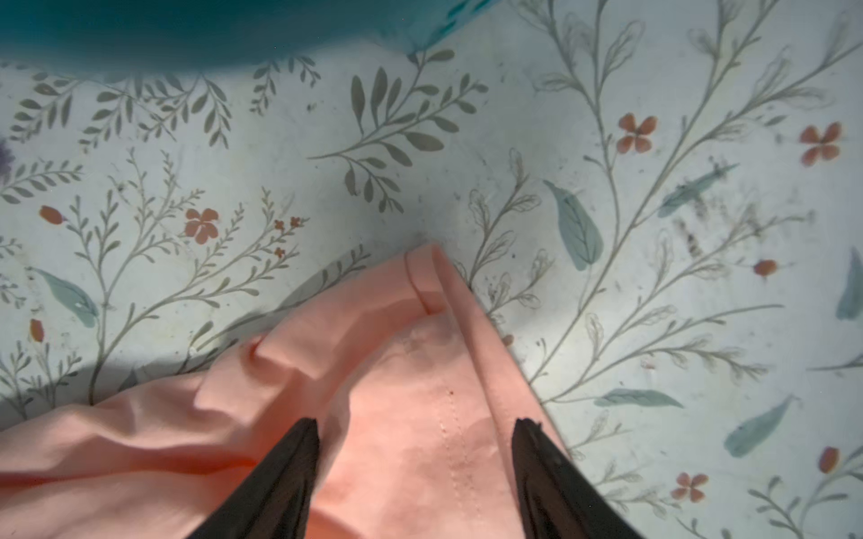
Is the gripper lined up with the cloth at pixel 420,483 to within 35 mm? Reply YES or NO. NO.
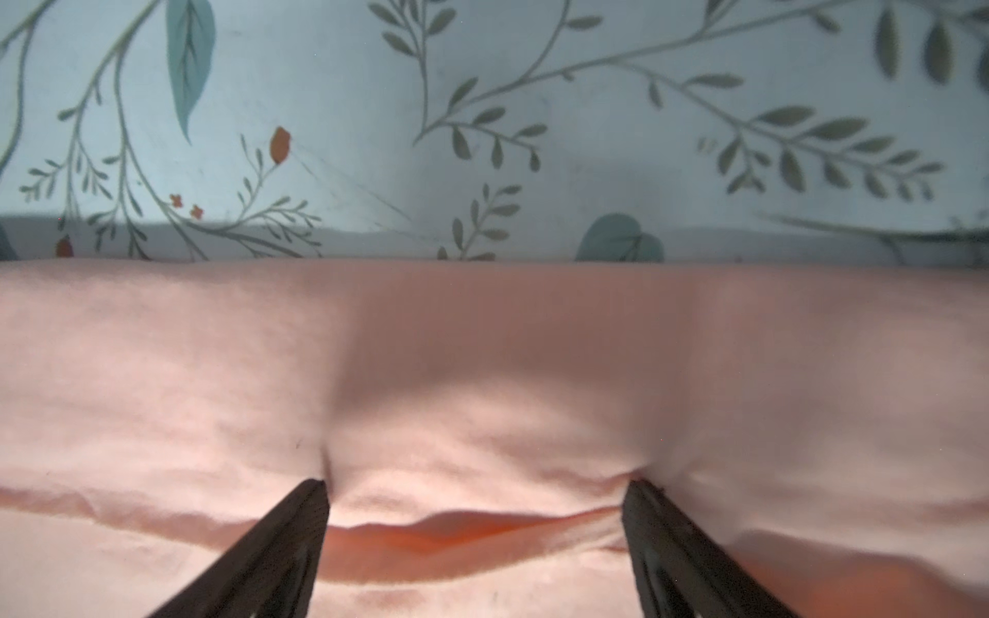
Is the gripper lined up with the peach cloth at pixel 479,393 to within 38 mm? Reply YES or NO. YES.
